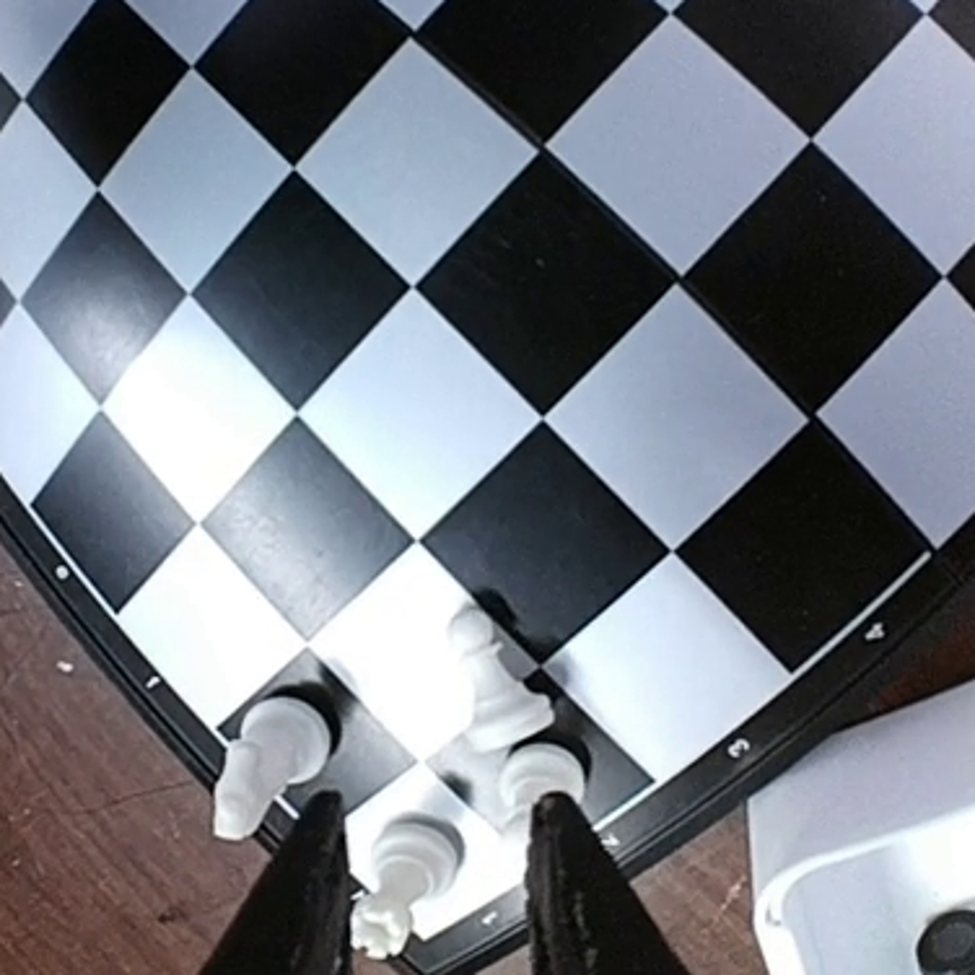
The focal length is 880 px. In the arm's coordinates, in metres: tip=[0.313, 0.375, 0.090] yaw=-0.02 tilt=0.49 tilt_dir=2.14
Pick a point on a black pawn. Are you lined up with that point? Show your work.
Black pawn: pixel (958, 947)
Where the gripper would land: (533, 667)
Offset right in the image ≈ 0.090 m
Offset up in the image ≈ -0.066 m
Image right, in the arm's axes = (cos(yaw), sin(yaw)) = (cos(-0.02), sin(-0.02)) = (1.000, -0.020)
Image up, in the arm's axes = (-sin(yaw), cos(yaw)) = (0.020, 1.000)
Move = offset right × image right + offset up × image up = 0.090 × (1.000, -0.020) + (-0.066) × (0.020, 1.000) = (0.089, -0.068) m
New position = tip + move = (0.313, 0.375) + (0.089, -0.068) = (0.402, 0.307) m
Length of the move = √(0.089² + (-0.068)²) = 0.112 m
Lined up (within 0.02 m)? 0.112 ≥ 0.02, so no
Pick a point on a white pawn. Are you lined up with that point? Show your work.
White pawn: pixel (283, 745)
Where the gripper would land: (533, 667)
Offset right in the image ≈ -0.045 m
Offset up in the image ≈ -0.016 m
Image right, in the arm's axes = (cos(yaw), sin(yaw)) = (cos(-0.02), sin(-0.02)) = (1.000, -0.020)
Image up, in the arm's axes = (-sin(yaw), cos(yaw)) = (0.020, 1.000)
Move = offset right × image right + offset up × image up = -0.045 × (1.000, -0.020) + (-0.016) × (0.020, 1.000) = (-0.045, -0.015) m
New position = tip + move = (0.313, 0.375) + (-0.045, -0.015) = (0.268, 0.360) m
Length of the move = √((-0.045)² + (-0.015)²) = 0.047 m
Lined up (within 0.02 m)? 0.047 ≥ 0.02, so no
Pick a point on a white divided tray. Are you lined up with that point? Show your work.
White divided tray: pixel (963, 799)
Where the gripper would land: (533, 667)
Offset right in the image ≈ 0.072 m
Offset up in the image ≈ -0.014 m
Image right, in the arm's axes = (cos(yaw), sin(yaw)) = (cos(-0.02), sin(-0.02)) = (1.000, -0.020)
Image up, in the arm's axes = (-sin(yaw), cos(yaw)) = (0.020, 1.000)
Move = offset right × image right + offset up × image up = 0.072 × (1.000, -0.020) + (-0.014) × (0.020, 1.000) = (0.072, -0.015) m
New position = tip + move = (0.313, 0.375) + (0.072, -0.015) = (0.385, 0.360) m
Length of the move = √(0.072² + (-0.015)²) = 0.074 m
Lined up (within 0.02 m)? 0.074 ≥ 0.02, so no
